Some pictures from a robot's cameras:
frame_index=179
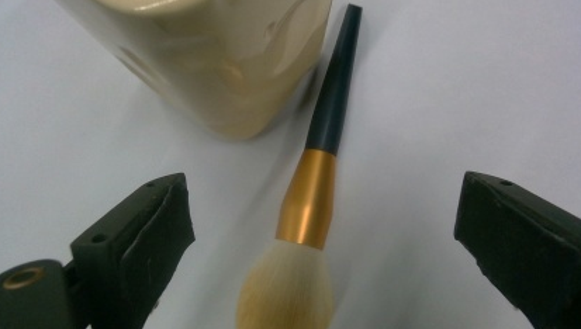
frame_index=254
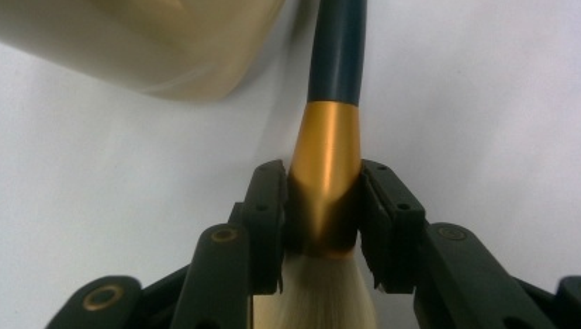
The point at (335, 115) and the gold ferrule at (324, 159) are 0.5 in apart.
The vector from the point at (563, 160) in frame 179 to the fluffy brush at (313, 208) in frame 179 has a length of 5.7 in.
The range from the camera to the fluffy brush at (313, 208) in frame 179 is 5.4 in.
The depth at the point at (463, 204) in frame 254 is 4.5 in.
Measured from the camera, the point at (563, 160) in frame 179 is 6.6 in away.
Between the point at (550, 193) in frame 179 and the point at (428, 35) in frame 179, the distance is 4.4 in.
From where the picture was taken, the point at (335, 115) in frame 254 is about 3.2 in away.
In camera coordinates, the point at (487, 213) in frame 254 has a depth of 4.5 in.
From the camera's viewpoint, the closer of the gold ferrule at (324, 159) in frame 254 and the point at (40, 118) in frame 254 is the gold ferrule at (324, 159) in frame 254.
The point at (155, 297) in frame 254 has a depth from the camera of 2.4 in.
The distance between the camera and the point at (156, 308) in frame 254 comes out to 2.4 in.
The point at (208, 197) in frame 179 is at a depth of 6.4 in.
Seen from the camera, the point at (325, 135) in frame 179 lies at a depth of 5.9 in.
